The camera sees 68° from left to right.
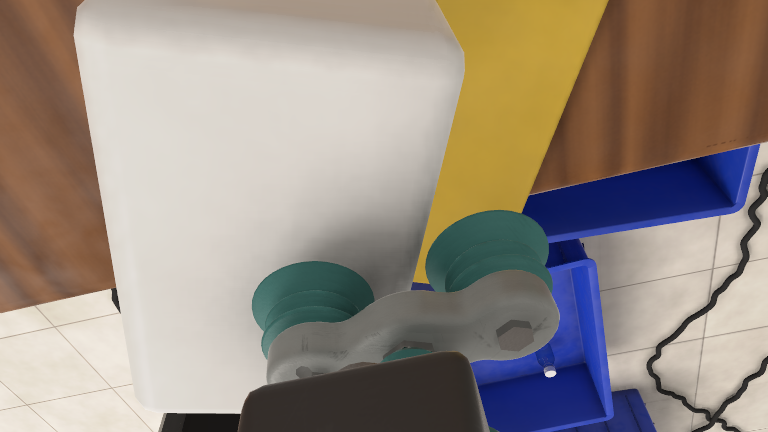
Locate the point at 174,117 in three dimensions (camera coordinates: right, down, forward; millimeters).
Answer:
(-43, -20, 118)

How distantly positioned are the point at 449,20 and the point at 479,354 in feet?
0.58

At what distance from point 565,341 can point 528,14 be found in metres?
1.59

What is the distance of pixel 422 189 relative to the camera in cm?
13.6

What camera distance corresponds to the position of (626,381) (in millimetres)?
1861

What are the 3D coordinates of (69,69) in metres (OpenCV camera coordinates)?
(-0.154, -0.072, 0.280)

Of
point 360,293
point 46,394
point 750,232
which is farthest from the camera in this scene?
point 46,394

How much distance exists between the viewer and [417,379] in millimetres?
72

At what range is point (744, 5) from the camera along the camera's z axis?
272 mm

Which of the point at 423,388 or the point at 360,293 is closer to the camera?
the point at 423,388

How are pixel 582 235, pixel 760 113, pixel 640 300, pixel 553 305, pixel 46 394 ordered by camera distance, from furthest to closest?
pixel 46 394
pixel 640 300
pixel 582 235
pixel 760 113
pixel 553 305

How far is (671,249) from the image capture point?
1.51 metres

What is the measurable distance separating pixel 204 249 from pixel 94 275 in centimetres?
26.7

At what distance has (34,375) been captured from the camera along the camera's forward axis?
5.703 feet

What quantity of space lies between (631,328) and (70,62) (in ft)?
5.65

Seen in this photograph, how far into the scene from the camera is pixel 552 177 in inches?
12.99

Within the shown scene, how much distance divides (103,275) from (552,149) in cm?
28.6

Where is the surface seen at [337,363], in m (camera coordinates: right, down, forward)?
(-0.011, 0.034, 0.132)

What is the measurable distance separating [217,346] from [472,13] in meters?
0.18

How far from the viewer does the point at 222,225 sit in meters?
0.14

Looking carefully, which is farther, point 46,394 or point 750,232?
point 46,394

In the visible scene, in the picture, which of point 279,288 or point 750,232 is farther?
point 750,232

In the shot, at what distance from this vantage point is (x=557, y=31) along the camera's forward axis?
26.7 centimetres
